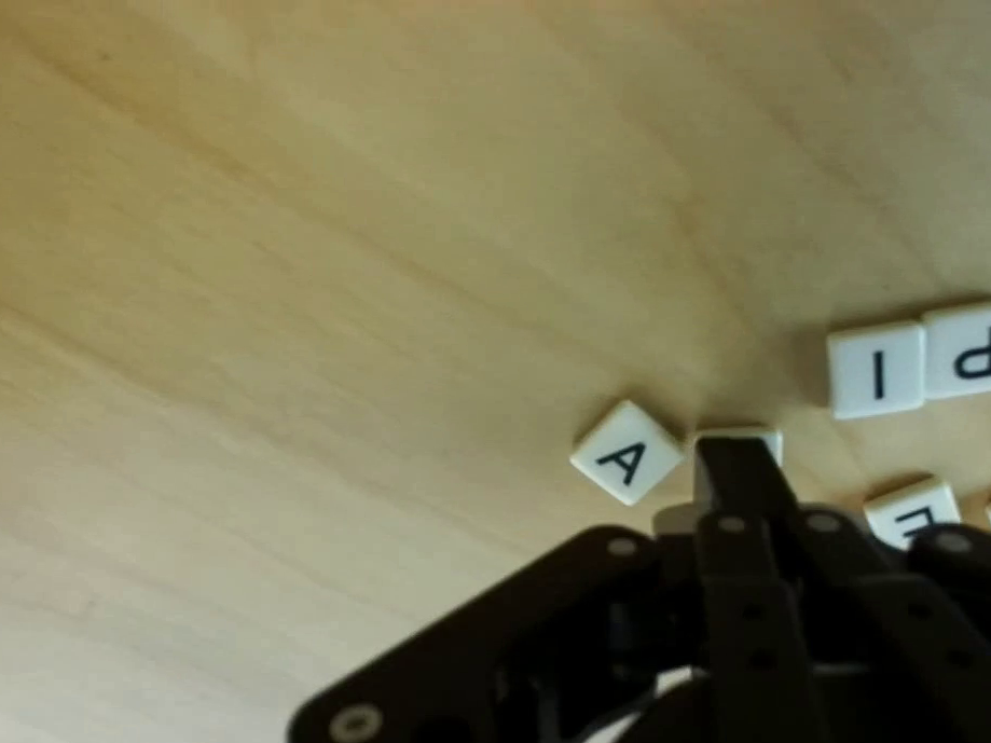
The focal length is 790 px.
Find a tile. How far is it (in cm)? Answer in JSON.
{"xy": [873, 354], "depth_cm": 15.9}
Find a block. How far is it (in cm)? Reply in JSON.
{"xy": [629, 454], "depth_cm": 17.2}
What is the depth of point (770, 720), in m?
0.077
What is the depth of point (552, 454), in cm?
17.6
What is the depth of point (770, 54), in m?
0.138
